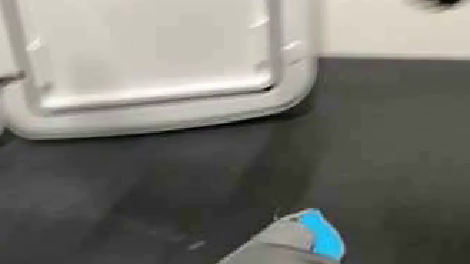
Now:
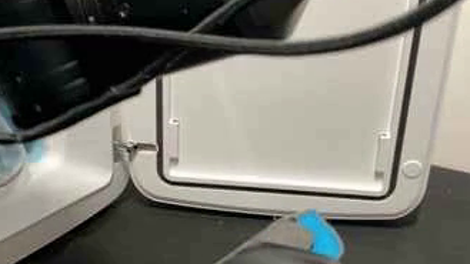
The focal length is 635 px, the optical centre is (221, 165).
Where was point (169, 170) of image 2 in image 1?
[40, 101]
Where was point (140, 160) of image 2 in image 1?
[7, 95]
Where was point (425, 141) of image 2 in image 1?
[304, 27]
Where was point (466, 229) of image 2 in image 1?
[359, 108]
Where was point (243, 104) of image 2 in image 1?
[105, 14]
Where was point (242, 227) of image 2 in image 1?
[132, 147]
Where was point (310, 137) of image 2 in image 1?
[184, 38]
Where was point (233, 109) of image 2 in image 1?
[96, 21]
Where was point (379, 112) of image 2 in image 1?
out of view
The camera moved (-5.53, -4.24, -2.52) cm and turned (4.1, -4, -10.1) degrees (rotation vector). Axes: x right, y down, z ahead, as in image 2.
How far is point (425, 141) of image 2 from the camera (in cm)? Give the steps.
In image 1: (304, 27)
Lens distortion: small
Without the rotation = (304, 27) rotated by (-4.1, 4, 10.1) degrees = (367, 93)
Shift in x = 367 - 425 = -58 px
Pixels from centre = 367 - 221 = 146 px
Depth = (focal length · move right - pixels from centre · move ahead) / shift = (635 · (-5.53) - 146 · (-2.52)) / (-58) = (-3511.55 - (-367.92)) / (-58) = -3143.63 / (-58) = 54.2 cm
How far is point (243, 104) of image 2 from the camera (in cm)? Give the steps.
In image 1: (105, 14)
Lens distortion: small
Without the rotation = (105, 14) rotated by (-4.1, 4, 10.1) degrees = (175, 49)
Shift in x = 175 - 243 = -68 px
Pixels from centre = 175 - 221 = -46 px
Depth = (focal length · move right - pixels from centre · move ahead) / shift = (635 · (-5.53) - (-46) · (-2.52)) / (-68) = (-3511.55 - 115.92) / (-68) = -3627.47 / (-68) = 53.3 cm
